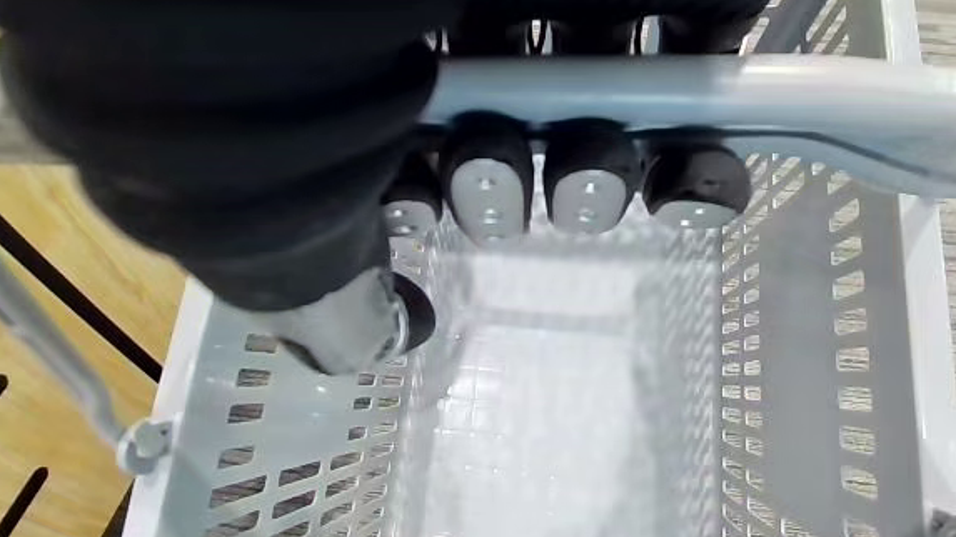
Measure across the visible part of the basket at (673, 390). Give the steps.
Actual size ≈ 24.0 cm
Edge pixels: (161, 390), (953, 390)
Size in pixels = 953 - 161 = 792 px
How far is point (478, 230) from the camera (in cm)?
9.9
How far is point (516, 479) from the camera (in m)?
0.340
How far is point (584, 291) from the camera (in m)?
0.368
